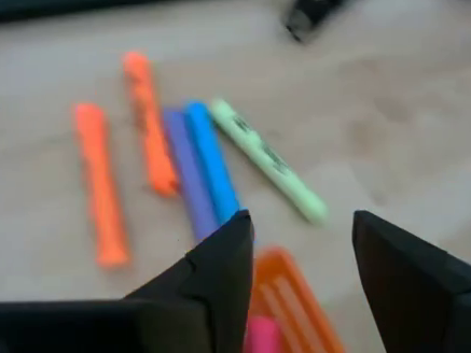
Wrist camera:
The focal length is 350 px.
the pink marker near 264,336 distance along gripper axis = 0.062 m
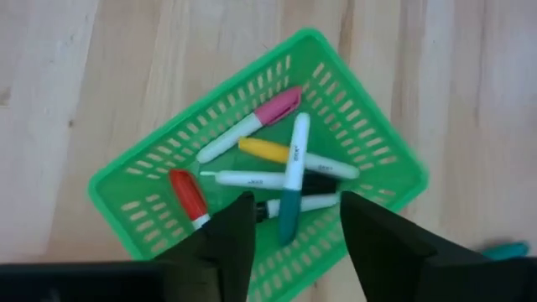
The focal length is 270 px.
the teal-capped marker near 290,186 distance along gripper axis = 0.059 m
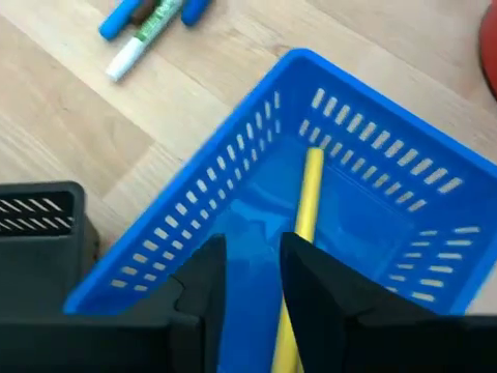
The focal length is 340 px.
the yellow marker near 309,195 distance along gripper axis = 0.069 m
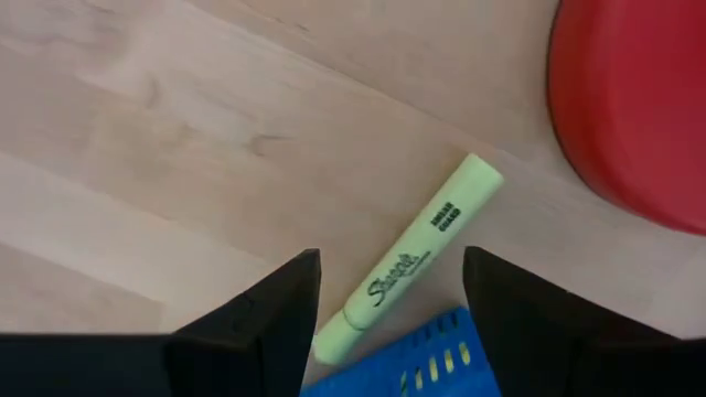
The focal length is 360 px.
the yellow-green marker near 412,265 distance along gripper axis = 0.034 m
